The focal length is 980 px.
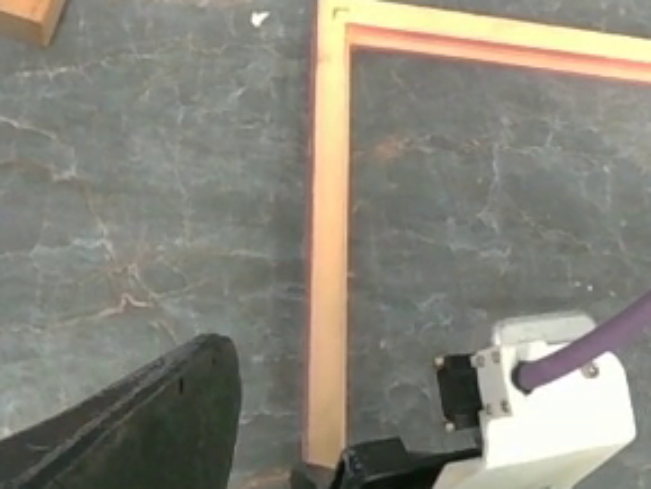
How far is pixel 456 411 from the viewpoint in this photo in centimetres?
30.0

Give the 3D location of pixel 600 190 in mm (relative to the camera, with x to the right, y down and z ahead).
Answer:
(157, -31, 540)

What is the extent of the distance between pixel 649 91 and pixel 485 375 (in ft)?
1.093

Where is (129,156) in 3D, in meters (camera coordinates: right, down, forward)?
(-0.092, -0.043, 0.500)

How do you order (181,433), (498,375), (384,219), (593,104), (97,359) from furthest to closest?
(593,104)
(384,219)
(97,359)
(498,375)
(181,433)

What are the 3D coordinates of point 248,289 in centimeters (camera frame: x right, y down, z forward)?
(-3.5, 2.2, 49.4)

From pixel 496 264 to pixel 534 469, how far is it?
225 millimetres

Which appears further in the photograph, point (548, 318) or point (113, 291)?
point (113, 291)

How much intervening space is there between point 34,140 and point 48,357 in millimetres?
103

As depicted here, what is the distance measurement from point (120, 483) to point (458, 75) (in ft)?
1.501

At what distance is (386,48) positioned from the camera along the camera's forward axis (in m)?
0.537

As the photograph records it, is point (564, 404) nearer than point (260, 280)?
Yes

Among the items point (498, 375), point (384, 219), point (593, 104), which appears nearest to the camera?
point (498, 375)

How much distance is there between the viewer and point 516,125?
1.774 feet

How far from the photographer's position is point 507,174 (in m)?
0.532

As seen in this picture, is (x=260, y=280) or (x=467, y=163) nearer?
(x=260, y=280)

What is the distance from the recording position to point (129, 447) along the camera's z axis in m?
0.113

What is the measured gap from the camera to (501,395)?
289 mm

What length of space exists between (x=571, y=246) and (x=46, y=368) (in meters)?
0.271

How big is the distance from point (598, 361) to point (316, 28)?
279 millimetres

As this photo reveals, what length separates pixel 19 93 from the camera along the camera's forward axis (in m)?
0.499

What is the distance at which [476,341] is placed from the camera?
1.663 feet

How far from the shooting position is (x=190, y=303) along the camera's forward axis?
1.603 ft
